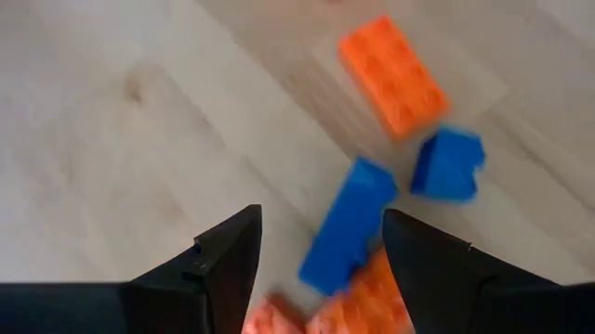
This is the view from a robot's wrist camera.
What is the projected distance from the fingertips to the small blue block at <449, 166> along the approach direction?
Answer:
The forward distance from the fingertips along the gripper's axis to the small blue block at <449, 166> is 3.1 cm.
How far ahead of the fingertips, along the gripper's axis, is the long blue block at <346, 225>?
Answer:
The along-axis distance from the fingertips to the long blue block at <346, 225> works out to 2.4 cm.
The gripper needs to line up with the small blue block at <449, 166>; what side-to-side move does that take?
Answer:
Measured sideways from the fingers, the position of the small blue block at <449, 166> is 5.7 cm to the right.
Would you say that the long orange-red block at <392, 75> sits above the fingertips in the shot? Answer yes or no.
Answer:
Yes.
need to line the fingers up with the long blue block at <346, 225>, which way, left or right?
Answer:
Relative to the end effector, the long blue block at <346, 225> falls on the right.
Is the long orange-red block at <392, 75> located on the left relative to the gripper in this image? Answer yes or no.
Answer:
no
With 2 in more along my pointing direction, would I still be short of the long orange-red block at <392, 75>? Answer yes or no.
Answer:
yes
